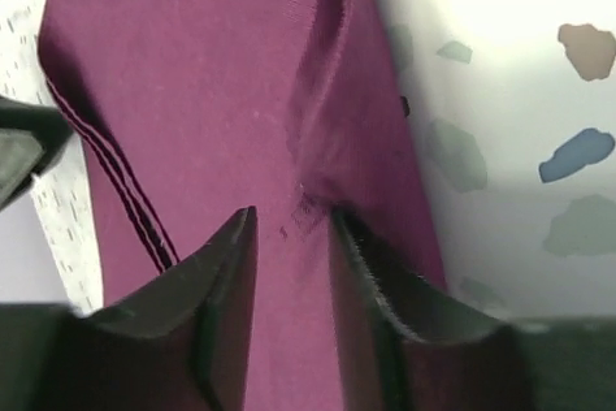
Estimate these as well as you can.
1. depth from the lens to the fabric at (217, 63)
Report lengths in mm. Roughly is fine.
Approximately 181 millimetres
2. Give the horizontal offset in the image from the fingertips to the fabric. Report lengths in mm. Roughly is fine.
Left 26 millimetres
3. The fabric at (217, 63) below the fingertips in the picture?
No
